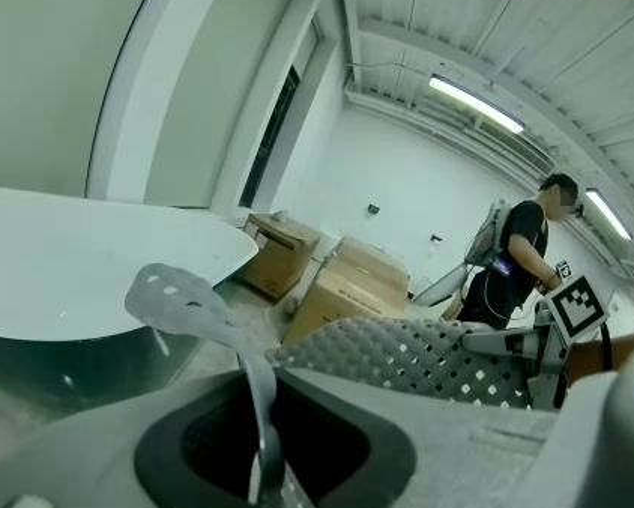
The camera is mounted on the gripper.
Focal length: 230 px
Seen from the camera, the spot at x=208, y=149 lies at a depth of four feet.
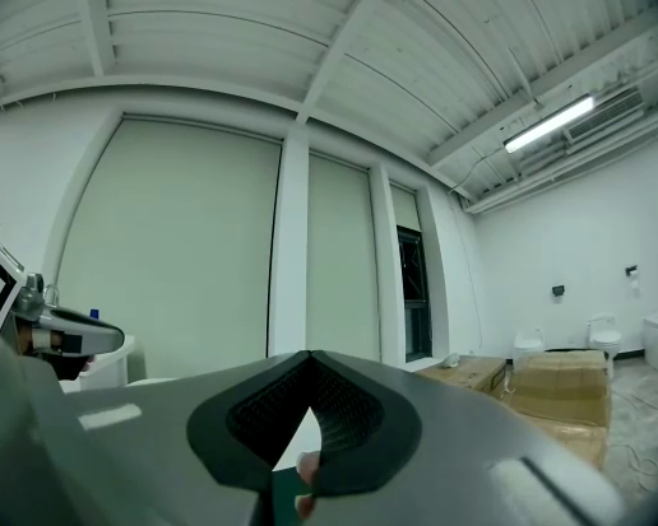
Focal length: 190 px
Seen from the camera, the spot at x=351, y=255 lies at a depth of five feet.
